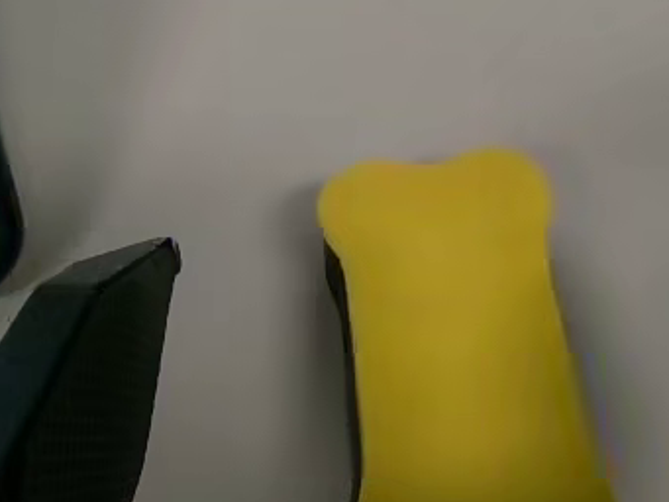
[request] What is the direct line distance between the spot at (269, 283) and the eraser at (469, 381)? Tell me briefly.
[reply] Around 37 mm, point to point.
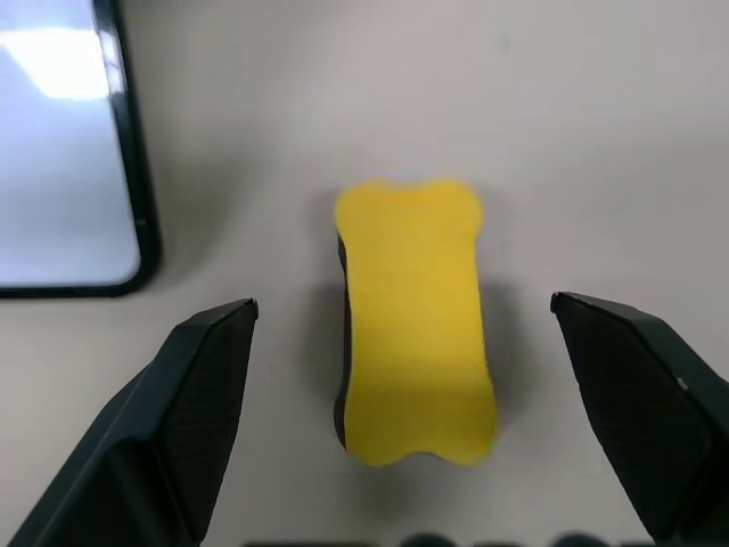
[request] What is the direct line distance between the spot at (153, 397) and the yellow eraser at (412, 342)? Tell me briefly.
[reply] Around 56 mm, point to point.
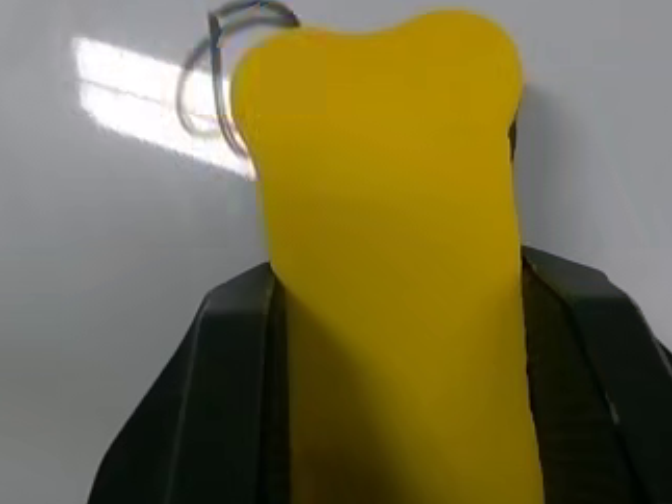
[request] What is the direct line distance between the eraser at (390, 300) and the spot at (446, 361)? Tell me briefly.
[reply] Around 9 mm, point to point.
